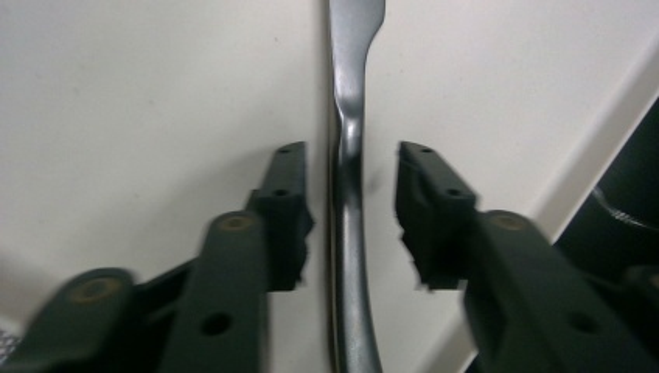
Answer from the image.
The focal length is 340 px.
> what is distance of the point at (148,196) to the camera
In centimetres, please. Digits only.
9.3
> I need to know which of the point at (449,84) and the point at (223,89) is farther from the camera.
point at (449,84)
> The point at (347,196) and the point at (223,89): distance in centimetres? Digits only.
4.8
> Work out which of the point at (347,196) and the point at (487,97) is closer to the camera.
point at (347,196)
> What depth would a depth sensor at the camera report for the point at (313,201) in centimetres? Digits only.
10.5
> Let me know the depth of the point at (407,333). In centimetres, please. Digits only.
13.8
